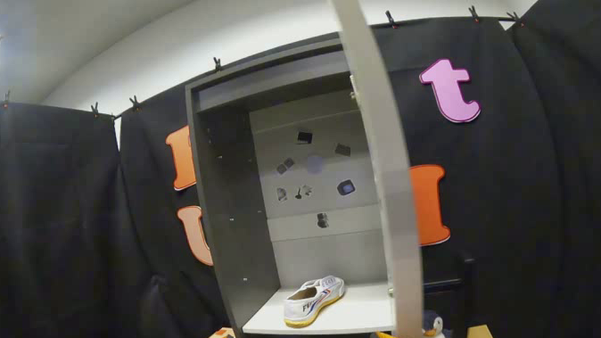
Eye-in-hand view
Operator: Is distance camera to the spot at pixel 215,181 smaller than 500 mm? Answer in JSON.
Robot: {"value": false}
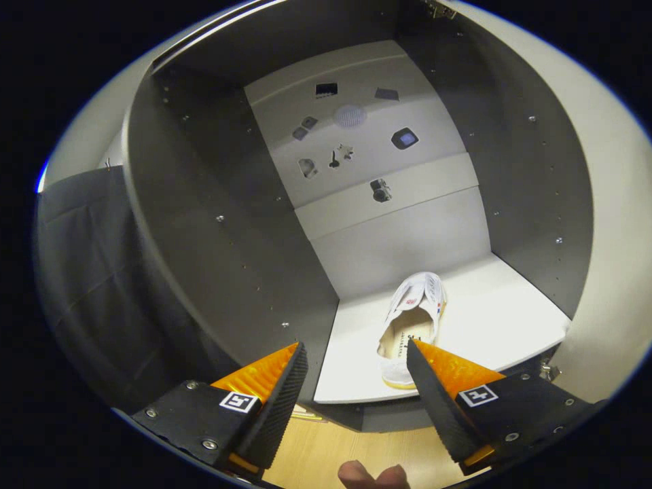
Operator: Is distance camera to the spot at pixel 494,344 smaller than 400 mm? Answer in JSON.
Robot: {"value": true}
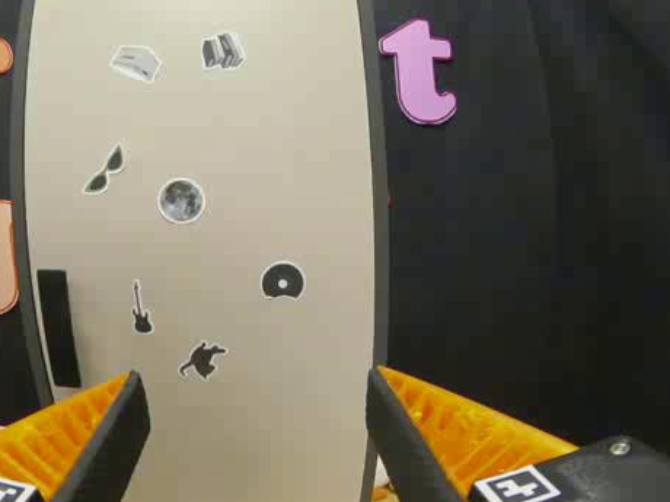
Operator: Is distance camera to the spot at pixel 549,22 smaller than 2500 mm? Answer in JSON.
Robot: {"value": true}
